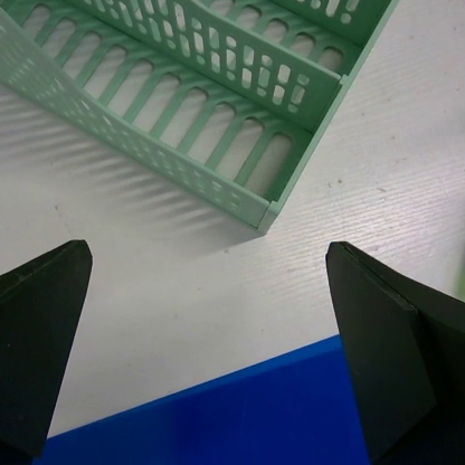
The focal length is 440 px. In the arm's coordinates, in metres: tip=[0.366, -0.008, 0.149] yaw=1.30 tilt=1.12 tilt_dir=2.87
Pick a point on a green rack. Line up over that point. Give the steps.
Green rack: at (235, 35)
Where the gripper would land: (218, 278)
Error right in the image ≈ 0.012 m
Error up in the image ≈ 0.133 m
Image right, in the arm's axes = (cos(yaw), sin(yaw)) = (cos(1.30), sin(1.30)) = (0.267, 0.964)
Image up, in the arm's axes = (-sin(yaw), cos(yaw)) = (-0.964, 0.267)
Move = error right × image right + error up × image up = 0.012 × (0.267, 0.964) + 0.133 × (-0.964, 0.267) = (-0.125, 0.047) m
New position = tip + move = (0.366, -0.008) + (-0.125, 0.047) = (0.241, 0.039) m
Length of the move = √((-0.125)² + 0.047²) = 0.134 m
Lined up to begin with (within 0.02 m)? 0.134 ≥ 0.02, so no
